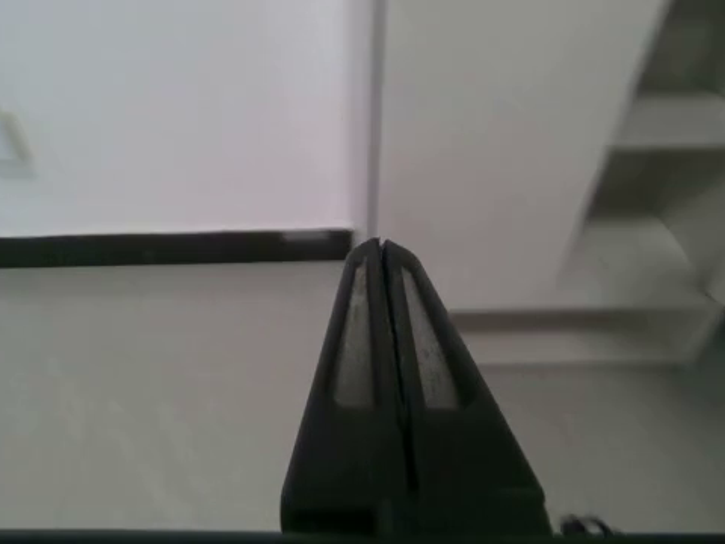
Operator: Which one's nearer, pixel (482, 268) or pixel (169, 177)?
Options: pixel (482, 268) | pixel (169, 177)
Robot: pixel (482, 268)
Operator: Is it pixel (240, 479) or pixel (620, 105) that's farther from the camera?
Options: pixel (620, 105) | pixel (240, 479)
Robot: pixel (240, 479)
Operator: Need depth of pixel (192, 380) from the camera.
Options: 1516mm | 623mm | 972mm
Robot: 623mm
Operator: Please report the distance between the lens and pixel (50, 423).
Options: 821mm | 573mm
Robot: 573mm
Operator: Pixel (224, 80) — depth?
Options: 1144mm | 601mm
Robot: 601mm
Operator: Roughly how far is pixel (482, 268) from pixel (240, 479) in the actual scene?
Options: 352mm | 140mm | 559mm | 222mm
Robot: 352mm
